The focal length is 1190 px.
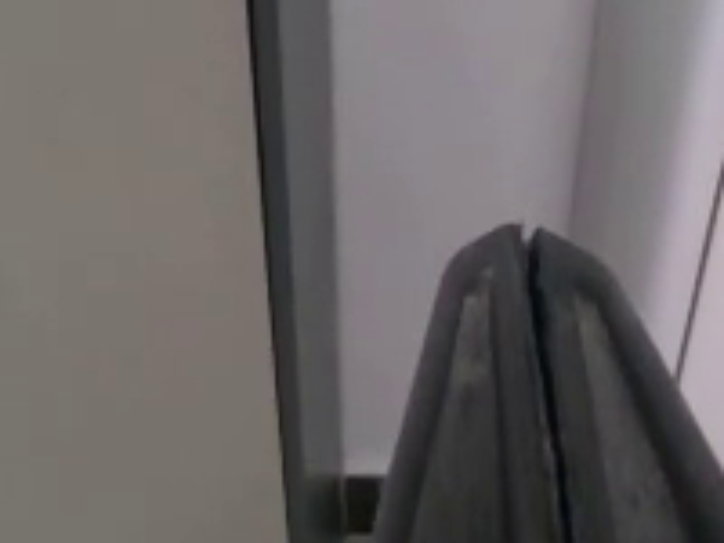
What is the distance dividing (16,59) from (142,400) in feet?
0.640

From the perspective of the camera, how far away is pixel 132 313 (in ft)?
1.893

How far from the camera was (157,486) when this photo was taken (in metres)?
0.658

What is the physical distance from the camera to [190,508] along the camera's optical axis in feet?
2.194

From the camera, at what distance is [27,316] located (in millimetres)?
582

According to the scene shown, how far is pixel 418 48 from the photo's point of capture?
32.27 inches

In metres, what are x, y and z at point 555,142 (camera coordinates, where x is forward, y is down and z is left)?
(0.859, -0.092, -0.139)

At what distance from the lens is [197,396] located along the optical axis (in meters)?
0.611

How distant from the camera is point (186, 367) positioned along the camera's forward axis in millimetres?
598

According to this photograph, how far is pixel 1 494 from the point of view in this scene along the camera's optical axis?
0.664m

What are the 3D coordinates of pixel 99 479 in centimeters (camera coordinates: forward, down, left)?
(65.5, 11.5, 14.4)

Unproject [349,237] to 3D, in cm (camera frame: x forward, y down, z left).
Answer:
(92.1, -2.6, 1.1)

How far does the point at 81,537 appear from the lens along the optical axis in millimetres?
688
